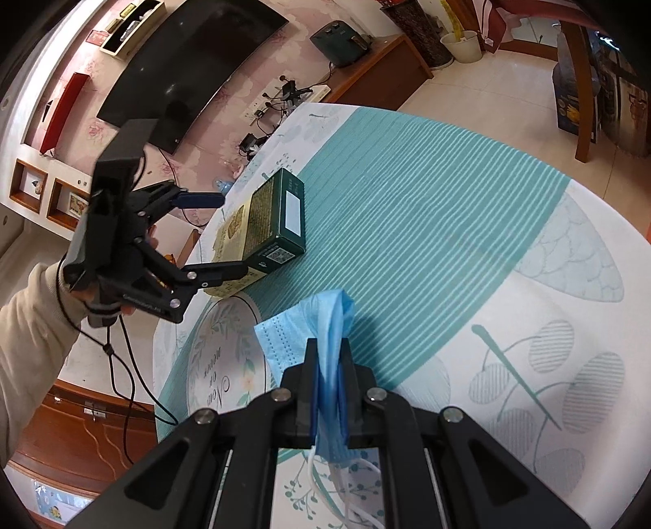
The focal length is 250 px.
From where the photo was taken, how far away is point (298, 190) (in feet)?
0.74

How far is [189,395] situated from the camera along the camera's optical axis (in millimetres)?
276

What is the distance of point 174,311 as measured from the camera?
0.15 meters

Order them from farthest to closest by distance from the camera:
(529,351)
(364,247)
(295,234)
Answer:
(295,234) > (364,247) > (529,351)

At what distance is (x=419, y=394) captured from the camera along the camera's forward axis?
0.10 meters

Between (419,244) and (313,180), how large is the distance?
14.2cm

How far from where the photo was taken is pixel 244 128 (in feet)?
4.14

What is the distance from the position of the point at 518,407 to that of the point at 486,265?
0.224 ft

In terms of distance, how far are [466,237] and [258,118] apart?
4.985ft

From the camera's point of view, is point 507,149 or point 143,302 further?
point 143,302

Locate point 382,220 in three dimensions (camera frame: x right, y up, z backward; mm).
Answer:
(36, 39, -157)

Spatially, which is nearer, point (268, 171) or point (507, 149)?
point (507, 149)

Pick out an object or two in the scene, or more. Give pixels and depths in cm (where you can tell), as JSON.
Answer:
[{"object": "table", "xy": [407, 204], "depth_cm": 14.7}, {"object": "wall TV", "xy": [183, 69]}, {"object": "low wooden cabinet", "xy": [366, 81], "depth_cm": 101.8}, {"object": "crumpled blue face mask", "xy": [293, 326], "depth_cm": 12.4}, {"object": "printed round mat", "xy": [220, 366], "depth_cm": 23.8}, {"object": "box", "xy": [277, 220], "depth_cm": 18.9}]

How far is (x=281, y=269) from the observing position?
217mm

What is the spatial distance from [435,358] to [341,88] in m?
1.36

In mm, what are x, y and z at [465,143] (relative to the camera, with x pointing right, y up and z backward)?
(92, 90, -128)

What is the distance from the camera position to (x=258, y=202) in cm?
22.4

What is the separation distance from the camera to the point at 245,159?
54.59 inches
